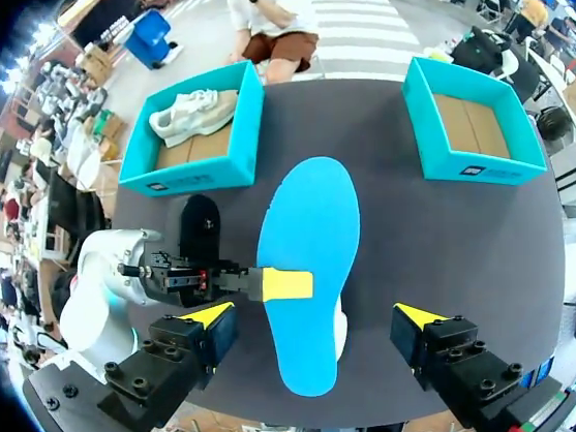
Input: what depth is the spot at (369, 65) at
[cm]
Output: 148.8 centimeters
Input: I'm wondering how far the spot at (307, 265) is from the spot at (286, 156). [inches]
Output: 15.2 inches
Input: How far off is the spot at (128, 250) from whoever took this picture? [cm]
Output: 20.2 centimeters
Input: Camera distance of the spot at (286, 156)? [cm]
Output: 51.6 centimeters
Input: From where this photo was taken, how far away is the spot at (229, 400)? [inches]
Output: 16.6 inches
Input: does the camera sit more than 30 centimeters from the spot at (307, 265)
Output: No
